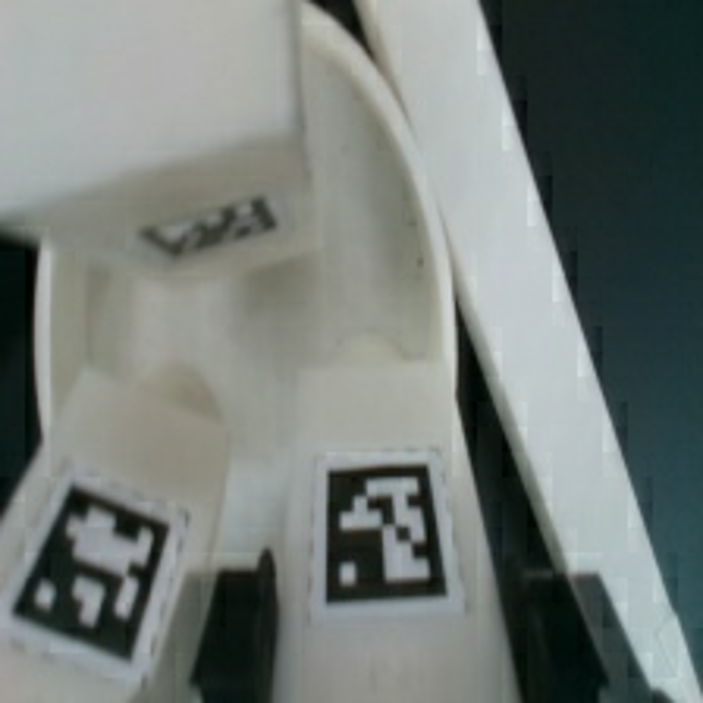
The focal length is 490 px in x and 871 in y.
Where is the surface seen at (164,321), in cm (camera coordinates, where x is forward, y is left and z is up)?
(14.2, 5.5, 0.4)

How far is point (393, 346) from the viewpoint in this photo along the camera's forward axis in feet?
0.460

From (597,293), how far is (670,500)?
4.9 cm

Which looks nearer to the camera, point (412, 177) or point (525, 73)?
point (412, 177)

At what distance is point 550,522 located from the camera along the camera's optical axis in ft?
0.428

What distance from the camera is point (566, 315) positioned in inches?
4.77

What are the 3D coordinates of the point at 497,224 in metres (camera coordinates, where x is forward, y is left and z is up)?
(0.117, -0.033, 0.016)

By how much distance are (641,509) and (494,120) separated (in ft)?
0.327

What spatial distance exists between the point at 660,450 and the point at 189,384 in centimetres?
14.9

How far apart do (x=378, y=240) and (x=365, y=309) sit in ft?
0.041

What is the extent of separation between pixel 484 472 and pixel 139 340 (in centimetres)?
10.8

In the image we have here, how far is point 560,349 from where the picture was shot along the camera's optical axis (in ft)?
0.401

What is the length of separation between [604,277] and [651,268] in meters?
0.015

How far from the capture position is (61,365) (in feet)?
0.426

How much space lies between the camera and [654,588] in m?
0.132

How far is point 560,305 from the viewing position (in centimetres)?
12.1

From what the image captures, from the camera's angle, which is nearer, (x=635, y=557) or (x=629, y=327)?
(x=635, y=557)

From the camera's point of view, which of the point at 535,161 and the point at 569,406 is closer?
the point at 569,406

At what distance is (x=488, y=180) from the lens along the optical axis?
0.379 ft

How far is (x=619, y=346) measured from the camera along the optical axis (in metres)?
0.156

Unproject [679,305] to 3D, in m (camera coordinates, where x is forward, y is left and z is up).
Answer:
(0.155, -0.101, 0.007)
